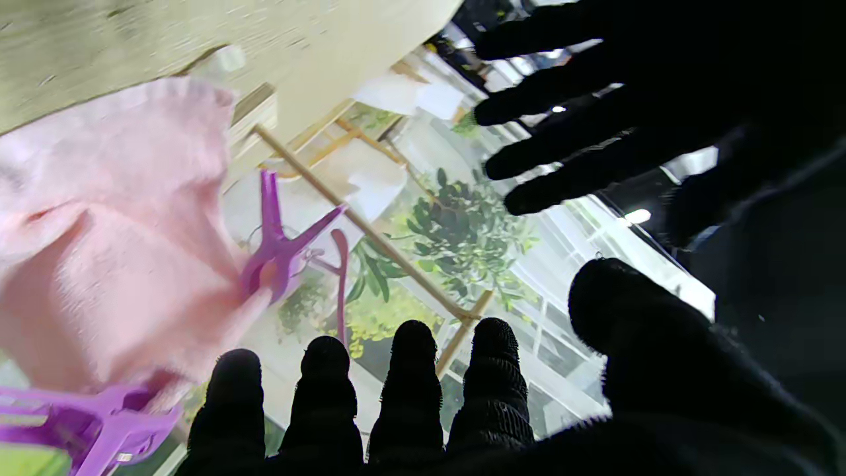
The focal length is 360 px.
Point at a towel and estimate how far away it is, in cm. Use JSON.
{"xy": [127, 308], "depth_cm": 29.5}
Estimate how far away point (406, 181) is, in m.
0.721
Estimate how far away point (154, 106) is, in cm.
27.8
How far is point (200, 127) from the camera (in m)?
0.335
